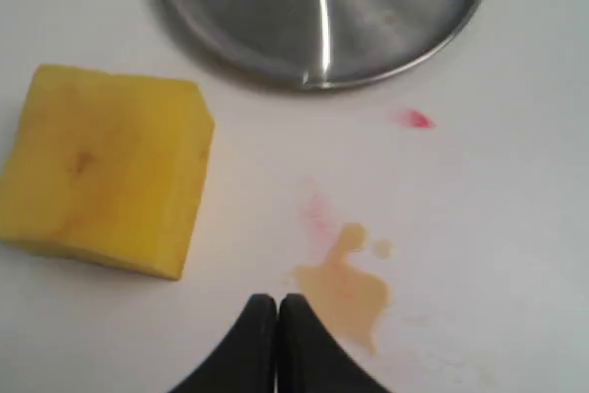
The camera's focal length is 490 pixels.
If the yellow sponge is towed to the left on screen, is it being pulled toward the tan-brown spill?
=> no
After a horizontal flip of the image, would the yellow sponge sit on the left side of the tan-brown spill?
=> no
